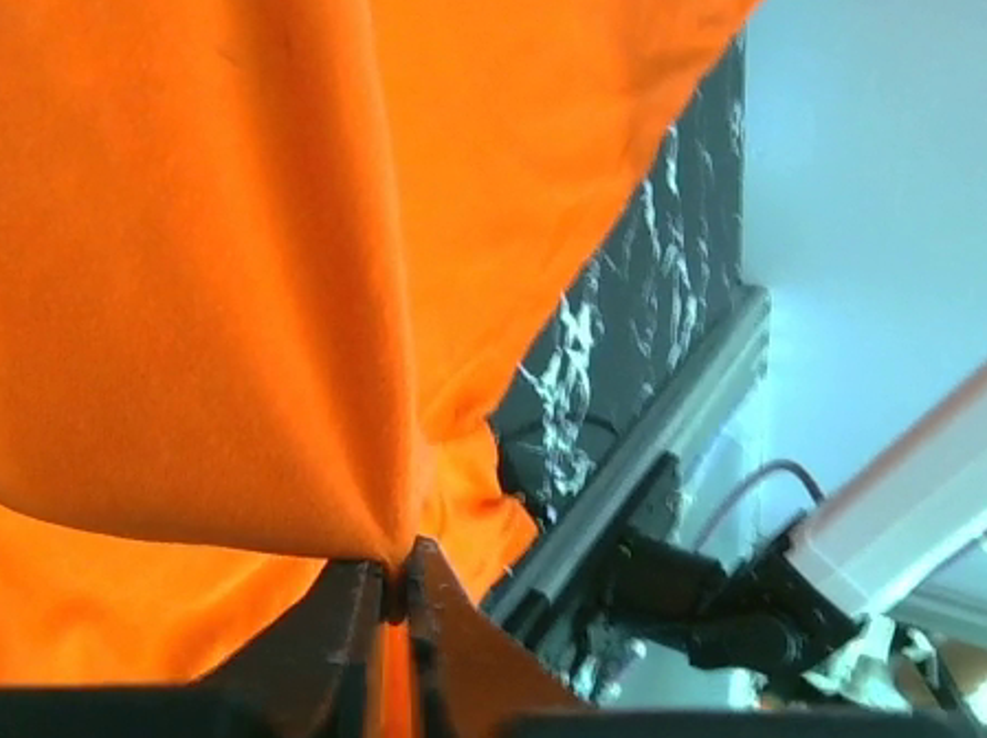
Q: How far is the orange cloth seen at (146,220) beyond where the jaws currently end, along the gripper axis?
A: 0.057 m
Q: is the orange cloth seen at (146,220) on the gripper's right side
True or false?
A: false
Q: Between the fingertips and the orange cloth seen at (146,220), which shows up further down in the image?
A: the fingertips
